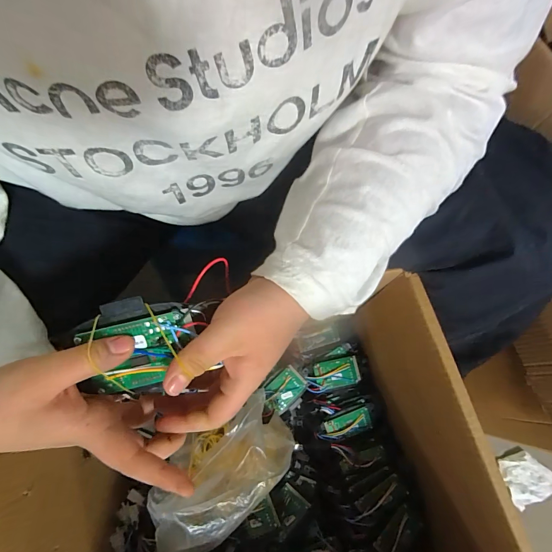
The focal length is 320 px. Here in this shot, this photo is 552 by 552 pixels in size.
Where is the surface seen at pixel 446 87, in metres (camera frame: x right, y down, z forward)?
(0.123, -0.133, 0.252)

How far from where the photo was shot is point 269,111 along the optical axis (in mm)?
217

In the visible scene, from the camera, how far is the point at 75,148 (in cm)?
20.5

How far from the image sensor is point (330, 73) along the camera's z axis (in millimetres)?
219

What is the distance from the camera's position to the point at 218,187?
0.286 m

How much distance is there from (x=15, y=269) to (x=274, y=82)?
27.4 cm

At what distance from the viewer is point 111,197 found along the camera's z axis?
261 mm

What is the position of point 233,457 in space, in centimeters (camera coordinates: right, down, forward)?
(-5.8, 25.2, 41.2)

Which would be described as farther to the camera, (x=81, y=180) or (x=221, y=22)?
(x=81, y=180)

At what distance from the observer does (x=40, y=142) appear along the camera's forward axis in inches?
7.87

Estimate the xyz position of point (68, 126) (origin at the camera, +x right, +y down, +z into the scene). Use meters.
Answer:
(-0.117, -0.082, 0.190)

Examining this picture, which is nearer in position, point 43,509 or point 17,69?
point 17,69

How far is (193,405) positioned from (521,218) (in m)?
0.303

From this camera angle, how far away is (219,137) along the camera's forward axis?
0.709 ft

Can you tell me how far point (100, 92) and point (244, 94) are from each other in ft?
0.247

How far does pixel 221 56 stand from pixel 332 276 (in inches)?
5.54

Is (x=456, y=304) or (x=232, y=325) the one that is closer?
(x=232, y=325)

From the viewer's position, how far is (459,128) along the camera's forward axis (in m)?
0.249

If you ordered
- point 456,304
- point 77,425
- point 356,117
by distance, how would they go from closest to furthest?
1. point 77,425
2. point 356,117
3. point 456,304

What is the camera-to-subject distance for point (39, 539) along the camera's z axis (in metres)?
0.349

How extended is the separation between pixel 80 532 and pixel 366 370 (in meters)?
0.513

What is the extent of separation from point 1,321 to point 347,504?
0.501 m

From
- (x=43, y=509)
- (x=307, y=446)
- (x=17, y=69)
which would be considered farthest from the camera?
(x=307, y=446)
